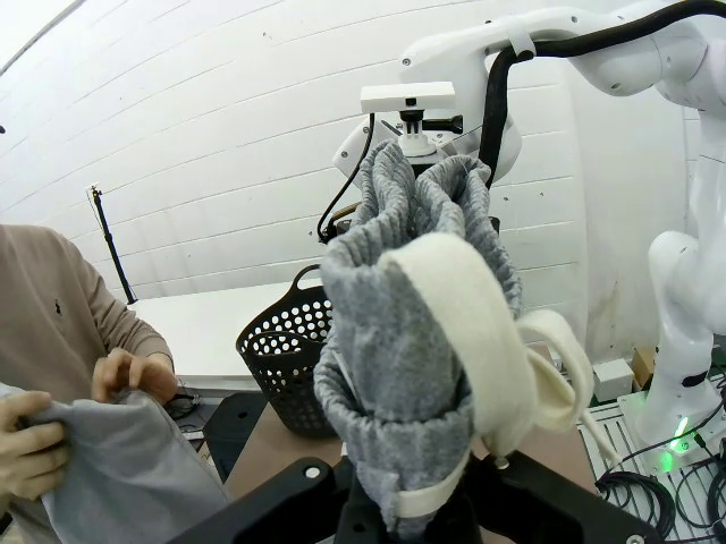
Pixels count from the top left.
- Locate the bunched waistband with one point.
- (397,341)
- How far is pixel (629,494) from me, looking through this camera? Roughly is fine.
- Pixel (629,494) sits about 53 cm away.
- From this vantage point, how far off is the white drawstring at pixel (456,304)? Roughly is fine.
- It's about 7 cm away.
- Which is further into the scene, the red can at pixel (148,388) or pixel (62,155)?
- I can't see the red can here.
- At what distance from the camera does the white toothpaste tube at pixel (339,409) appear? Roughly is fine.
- I can't find the white toothpaste tube in this picture.
